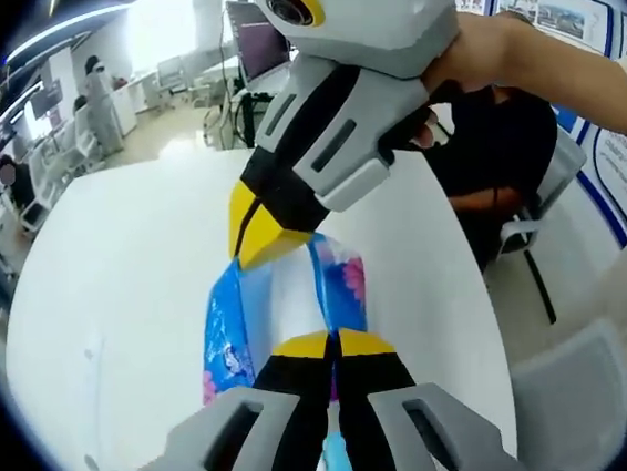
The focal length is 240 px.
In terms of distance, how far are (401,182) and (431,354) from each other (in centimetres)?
30.7

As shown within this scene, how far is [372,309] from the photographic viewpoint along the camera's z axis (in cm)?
26.1

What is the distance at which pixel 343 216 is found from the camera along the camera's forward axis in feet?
1.166

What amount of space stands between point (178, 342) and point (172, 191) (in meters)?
0.304

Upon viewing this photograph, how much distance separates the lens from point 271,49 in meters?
0.506

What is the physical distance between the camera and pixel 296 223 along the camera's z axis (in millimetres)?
104

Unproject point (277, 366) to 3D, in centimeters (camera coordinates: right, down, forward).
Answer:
(-1.4, 4.6, 7.3)

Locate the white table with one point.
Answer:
(126, 262)

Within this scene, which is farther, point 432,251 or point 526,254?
point 526,254

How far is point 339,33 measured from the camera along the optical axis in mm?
61

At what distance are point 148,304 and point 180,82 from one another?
4.368 meters

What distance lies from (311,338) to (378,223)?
0.899ft

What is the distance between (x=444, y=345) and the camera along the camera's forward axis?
0.224 meters

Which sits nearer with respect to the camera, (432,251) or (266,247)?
(266,247)

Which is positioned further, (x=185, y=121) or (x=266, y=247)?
(x=185, y=121)

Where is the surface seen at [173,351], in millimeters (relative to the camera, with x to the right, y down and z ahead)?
(-174, 142, 222)

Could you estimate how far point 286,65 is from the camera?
0.609 m

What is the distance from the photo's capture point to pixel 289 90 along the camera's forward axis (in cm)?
10.9
